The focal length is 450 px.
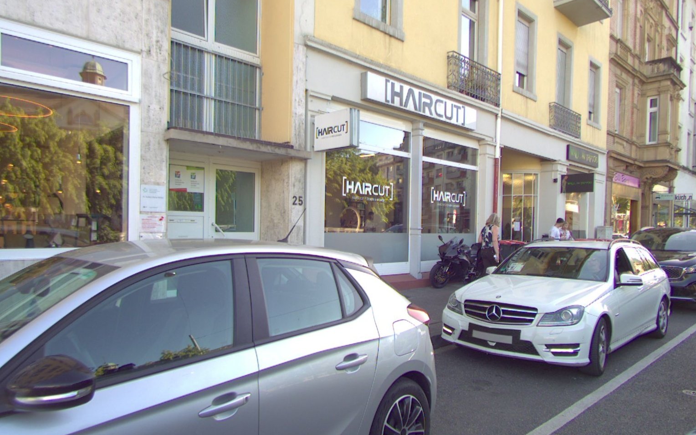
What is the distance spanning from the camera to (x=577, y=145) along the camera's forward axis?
54.2 feet

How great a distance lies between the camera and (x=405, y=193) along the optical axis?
10.5 m

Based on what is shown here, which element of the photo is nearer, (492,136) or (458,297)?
(458,297)

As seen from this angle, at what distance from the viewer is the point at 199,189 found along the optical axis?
24.2ft

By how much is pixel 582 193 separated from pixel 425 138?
9410 millimetres

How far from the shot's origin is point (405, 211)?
10488 mm

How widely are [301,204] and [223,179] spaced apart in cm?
242

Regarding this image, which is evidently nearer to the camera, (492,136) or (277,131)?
(277,131)

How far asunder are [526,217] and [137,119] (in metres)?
15.2

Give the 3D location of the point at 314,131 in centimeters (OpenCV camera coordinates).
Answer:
(-62, -147, 807)

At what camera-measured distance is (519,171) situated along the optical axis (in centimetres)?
1743

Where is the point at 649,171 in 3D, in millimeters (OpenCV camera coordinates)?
(13968, -2069, 22261)

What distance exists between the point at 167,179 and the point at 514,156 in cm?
1283

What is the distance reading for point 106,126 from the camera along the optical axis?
7186 millimetres

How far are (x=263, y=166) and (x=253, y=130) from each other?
0.66 meters

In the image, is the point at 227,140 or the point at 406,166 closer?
the point at 227,140

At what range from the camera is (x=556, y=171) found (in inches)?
623

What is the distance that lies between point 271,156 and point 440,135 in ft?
16.0

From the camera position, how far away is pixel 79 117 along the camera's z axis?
831 cm

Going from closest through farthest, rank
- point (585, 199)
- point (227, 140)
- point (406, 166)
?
point (227, 140) → point (406, 166) → point (585, 199)

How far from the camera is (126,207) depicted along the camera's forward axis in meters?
5.85

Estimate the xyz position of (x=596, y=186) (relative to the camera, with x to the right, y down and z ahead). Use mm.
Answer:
(9573, -1169, 18358)

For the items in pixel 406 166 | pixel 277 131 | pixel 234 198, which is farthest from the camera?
pixel 406 166
